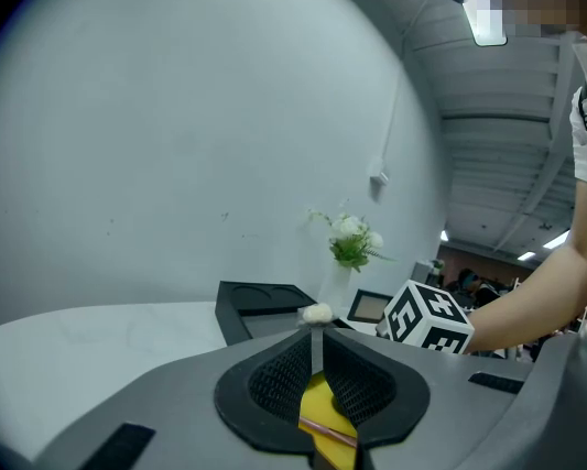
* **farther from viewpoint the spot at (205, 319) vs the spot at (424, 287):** spot at (205, 319)
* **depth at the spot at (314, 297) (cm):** 59.5
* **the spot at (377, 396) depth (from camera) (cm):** 4.7
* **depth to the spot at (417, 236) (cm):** 112.7
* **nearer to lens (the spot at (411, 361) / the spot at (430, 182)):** spot at (411, 361)
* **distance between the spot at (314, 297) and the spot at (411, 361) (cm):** 57.4
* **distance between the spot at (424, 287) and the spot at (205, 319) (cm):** 38.9
